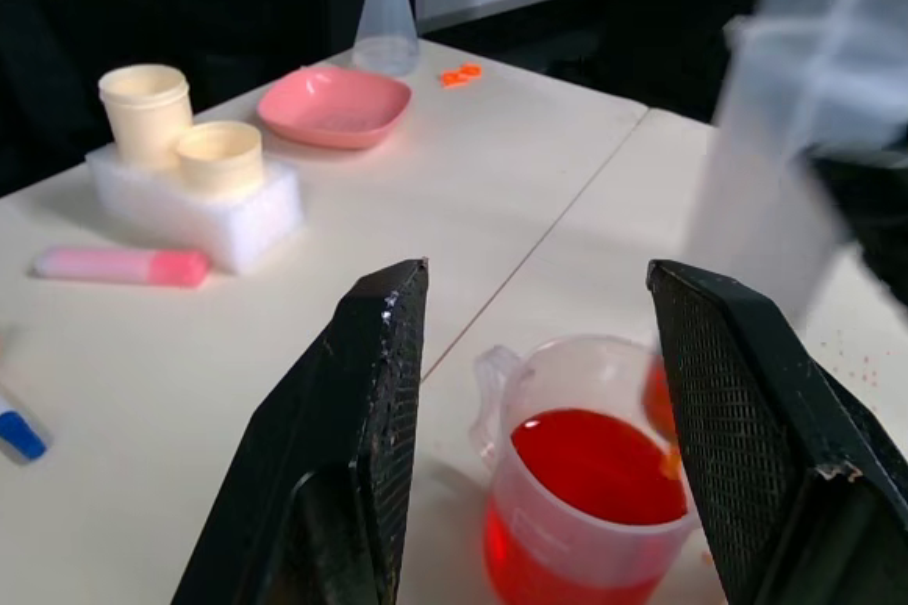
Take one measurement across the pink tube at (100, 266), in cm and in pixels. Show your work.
Physical span ≈ 12.0 cm
Edges: (33, 264), (210, 270)
Span in the image = sqrt((210 - 33)^2 + (270 - 264)^2) = 177 px
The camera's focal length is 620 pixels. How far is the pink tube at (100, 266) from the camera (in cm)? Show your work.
Distance from the camera = focal length * physical span / span in the image = 620 * 12.0 / 177 = 42.0 cm
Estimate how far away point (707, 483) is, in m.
0.077
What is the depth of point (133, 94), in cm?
42.9
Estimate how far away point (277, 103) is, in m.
0.617
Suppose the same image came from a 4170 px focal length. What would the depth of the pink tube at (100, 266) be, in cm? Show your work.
Distance from the camera = focal length * physical span / span in the image = 4170 * 12.0 / 177 = 282.7 cm
